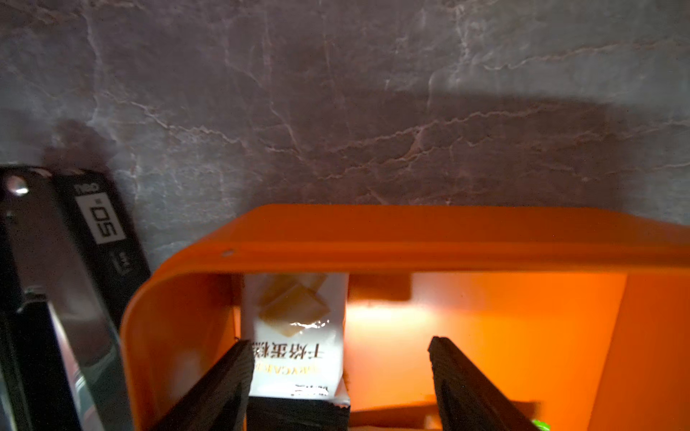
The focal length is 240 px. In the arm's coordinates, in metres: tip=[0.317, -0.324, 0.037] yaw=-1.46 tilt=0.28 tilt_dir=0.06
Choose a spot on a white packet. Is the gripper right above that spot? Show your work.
White packet: at (293, 306)
Going straight down, the gripper lands at: (342, 337)
Gap right in the picture ≈ -0.020 m
Gap up in the picture ≈ 0.015 m
Picture right, in the arm's axes = (cos(yaw), sin(yaw)) = (cos(-1.46), sin(-1.46)) = (0.111, -0.994)
Picture up, in the arm's axes = (-sin(yaw), cos(yaw)) = (0.994, 0.111)
Move = gap right × picture right + gap up × picture up = -0.020 × (0.111, -0.994) + 0.015 × (0.994, 0.111) = (0.013, 0.022) m
New position = tip + move = (0.317, -0.324) + (0.013, 0.022) = (0.330, -0.302) m
Distance to move = √(0.013² + 0.022²) = 0.026 m
Lined up (within 0.02 m)? 0.026 ≥ 0.02, so no
